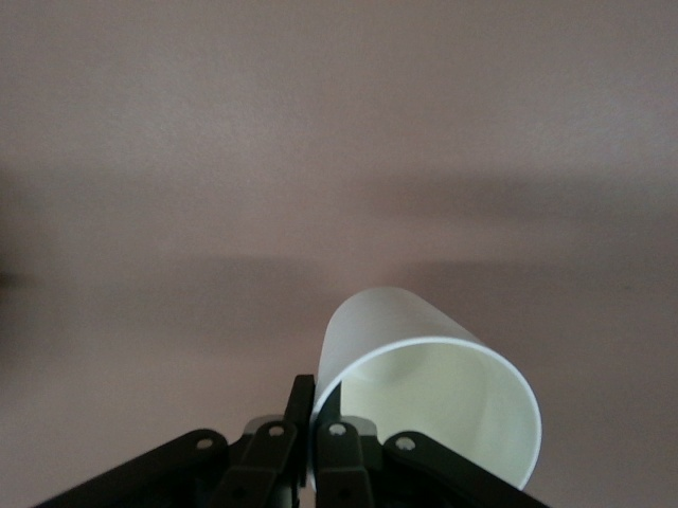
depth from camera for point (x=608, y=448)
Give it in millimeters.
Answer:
330mm.
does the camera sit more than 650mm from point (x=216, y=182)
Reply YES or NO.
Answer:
NO.
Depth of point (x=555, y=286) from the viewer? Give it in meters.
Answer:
0.299m.
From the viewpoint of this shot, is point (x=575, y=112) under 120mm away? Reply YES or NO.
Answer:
NO.
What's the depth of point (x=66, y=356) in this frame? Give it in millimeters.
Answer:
321mm.
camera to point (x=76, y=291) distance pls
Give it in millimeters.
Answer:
309mm.
